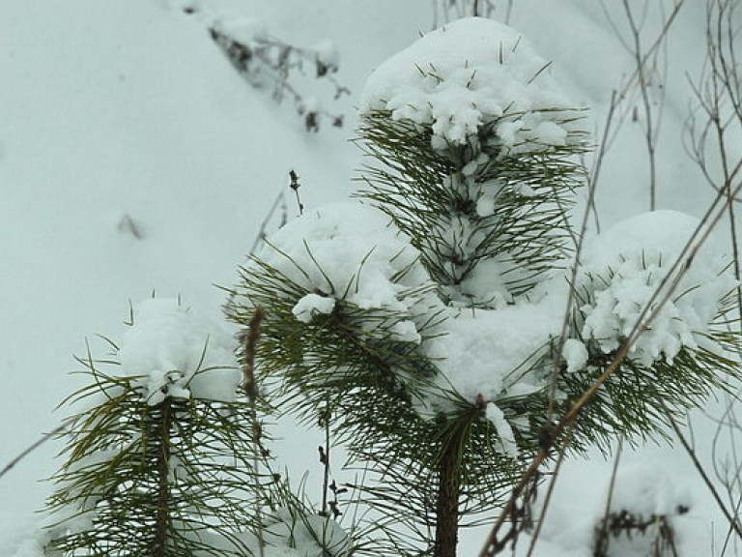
Q1. What's the depth of the snow-covered pine branch located at (475, 293) in this frame? A rough figure will do.
A1. 41 in

Q2. Along the viewing direction, how far away is the clump of snow located at (474, 89)? A rough figure will do.
A2. 39 in

Q3. How far away from the viewer does the surface at (506, 74) sit? A rough figure will do.
A3. 39 in

